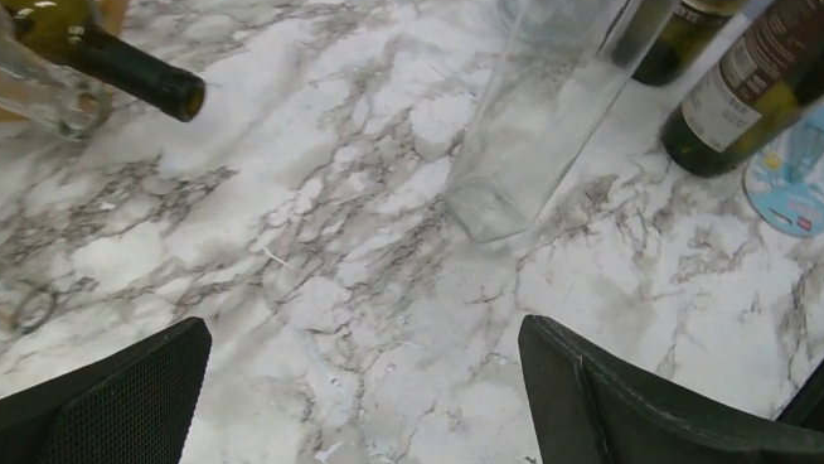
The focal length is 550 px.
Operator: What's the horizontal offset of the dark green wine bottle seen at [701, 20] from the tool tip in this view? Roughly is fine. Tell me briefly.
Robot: 26 cm right, roughly.
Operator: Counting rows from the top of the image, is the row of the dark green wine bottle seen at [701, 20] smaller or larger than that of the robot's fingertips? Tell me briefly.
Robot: The row number is smaller for the dark green wine bottle seen at [701, 20].
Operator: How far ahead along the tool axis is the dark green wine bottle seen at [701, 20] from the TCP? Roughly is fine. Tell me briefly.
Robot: 35 cm from the fingertips.
